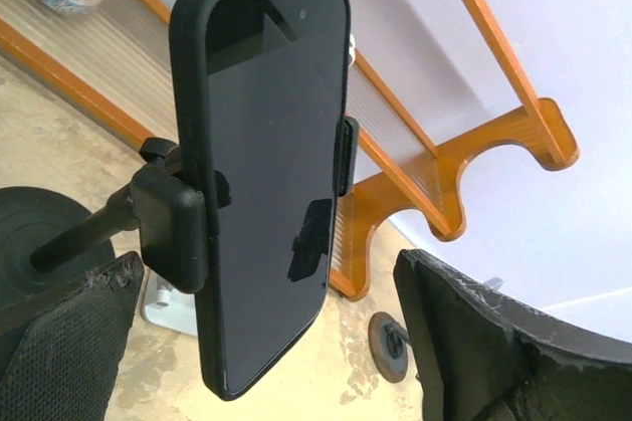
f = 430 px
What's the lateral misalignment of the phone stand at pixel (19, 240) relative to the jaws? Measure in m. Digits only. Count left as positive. +0.169
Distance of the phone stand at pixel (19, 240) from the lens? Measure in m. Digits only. 0.271
